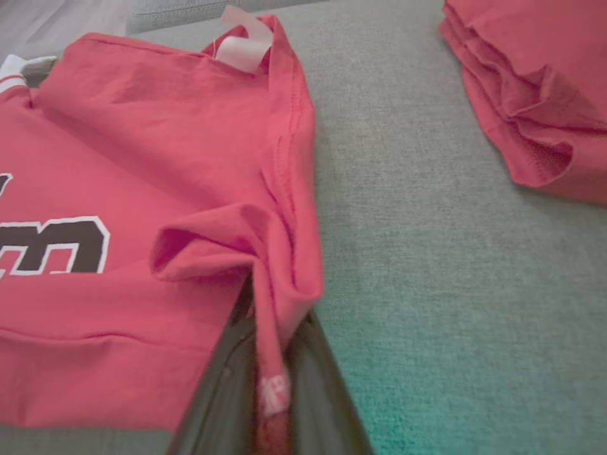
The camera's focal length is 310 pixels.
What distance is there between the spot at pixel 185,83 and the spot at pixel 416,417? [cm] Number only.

20.0

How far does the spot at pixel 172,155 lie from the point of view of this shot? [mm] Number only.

144

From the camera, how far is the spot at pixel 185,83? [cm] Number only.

18.3

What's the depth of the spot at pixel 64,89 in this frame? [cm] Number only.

16.9

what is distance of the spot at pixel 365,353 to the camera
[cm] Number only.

11.5

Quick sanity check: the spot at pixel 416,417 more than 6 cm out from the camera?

yes

